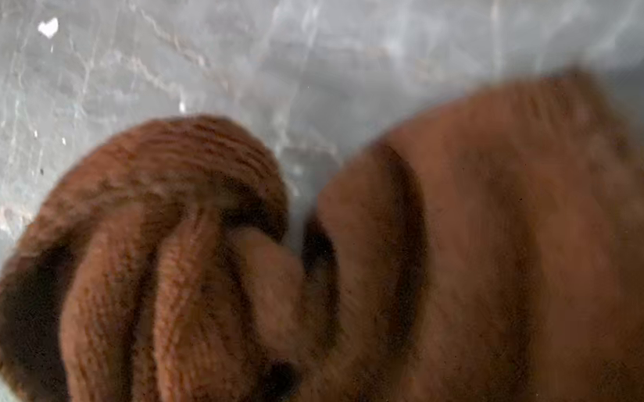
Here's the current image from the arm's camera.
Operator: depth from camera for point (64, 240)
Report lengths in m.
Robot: 0.084 m
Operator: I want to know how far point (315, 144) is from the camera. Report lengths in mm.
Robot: 124 mm
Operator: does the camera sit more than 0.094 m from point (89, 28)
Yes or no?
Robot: yes
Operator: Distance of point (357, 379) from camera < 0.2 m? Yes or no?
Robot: yes
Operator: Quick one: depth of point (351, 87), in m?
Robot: 0.123 m
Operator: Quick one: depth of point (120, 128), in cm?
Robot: 14.9 cm
